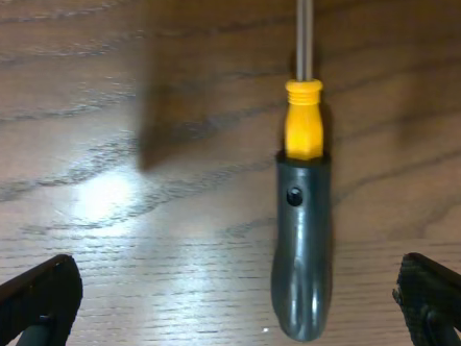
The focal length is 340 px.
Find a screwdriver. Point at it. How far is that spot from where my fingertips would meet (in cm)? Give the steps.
Where the fingertips would meet: at (231, 282), depth ≈ 9.5 cm
Screwdriver: at (301, 262), depth ≈ 11.4 cm
Ahead = object depth − fingertip depth = 11.4 − 9.5 = 1.9 cm
Right of the fingertips ≈ 2.4 cm
Down from the fingertips ≈ 0.0 cm
Distance = √(ahead² + right² + down²) = √(1.9² + 2.4² + 0.0²) = 3.1 cm
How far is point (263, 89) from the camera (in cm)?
11.0
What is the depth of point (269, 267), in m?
0.138
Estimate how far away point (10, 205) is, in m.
0.128
